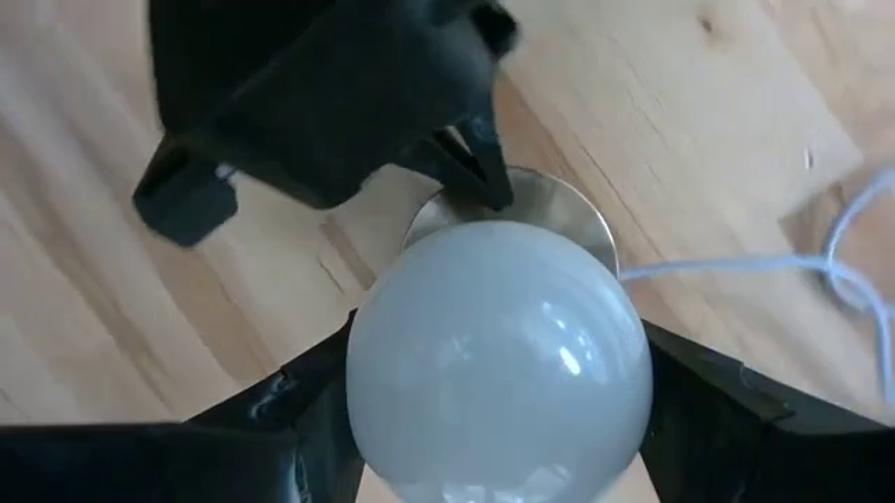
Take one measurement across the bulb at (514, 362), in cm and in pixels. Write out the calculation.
True size ≈ 5.2 cm
Edge pixels: (347, 362), (649, 362)
Size in the image = 649 − 347 = 302 px
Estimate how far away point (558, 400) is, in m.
0.071
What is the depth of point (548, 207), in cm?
19.5
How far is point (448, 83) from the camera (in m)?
0.071
